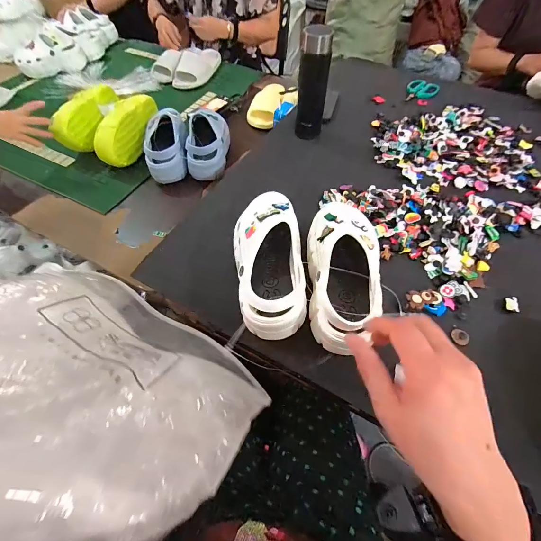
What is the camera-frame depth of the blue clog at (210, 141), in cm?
78.4
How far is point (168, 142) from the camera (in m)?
0.743
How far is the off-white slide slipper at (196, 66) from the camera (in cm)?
109.5
